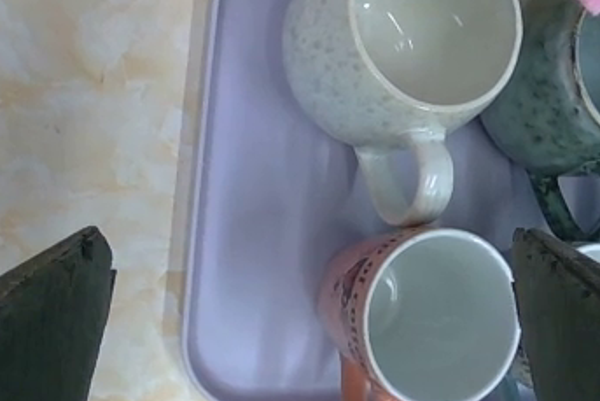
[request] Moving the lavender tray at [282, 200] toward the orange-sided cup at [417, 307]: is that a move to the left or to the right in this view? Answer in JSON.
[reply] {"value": "right"}
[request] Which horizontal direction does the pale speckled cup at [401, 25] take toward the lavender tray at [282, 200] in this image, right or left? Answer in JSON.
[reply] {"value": "left"}
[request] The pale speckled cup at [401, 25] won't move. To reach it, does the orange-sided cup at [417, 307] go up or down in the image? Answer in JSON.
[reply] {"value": "up"}
